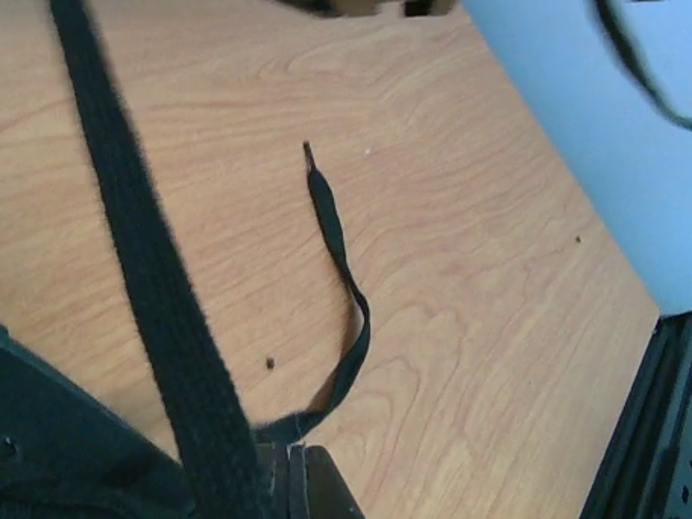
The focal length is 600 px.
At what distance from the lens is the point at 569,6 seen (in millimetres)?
599

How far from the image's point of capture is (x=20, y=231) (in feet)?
0.672

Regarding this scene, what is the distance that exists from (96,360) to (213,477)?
0.539 feet

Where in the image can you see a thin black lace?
(330, 222)

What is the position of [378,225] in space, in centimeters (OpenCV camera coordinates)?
(1.8, -2.0, 35.0)

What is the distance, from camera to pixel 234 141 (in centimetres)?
29.9

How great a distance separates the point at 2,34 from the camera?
0.233m

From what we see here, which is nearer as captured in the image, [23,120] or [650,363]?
[23,120]

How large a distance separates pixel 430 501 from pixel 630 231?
458mm

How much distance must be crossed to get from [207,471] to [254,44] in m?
0.321

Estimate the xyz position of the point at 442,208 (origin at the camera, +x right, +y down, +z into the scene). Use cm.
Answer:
(6.3, -3.4, 40.4)

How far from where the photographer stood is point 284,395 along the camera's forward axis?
0.255 m

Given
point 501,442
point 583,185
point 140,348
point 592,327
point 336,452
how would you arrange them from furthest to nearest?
point 583,185, point 592,327, point 501,442, point 336,452, point 140,348

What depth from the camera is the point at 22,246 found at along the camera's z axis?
7.99 inches

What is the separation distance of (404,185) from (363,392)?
0.150 meters

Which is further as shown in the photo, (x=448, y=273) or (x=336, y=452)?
(x=448, y=273)

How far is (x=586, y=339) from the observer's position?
465mm

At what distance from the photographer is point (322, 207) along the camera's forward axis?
12.60 inches
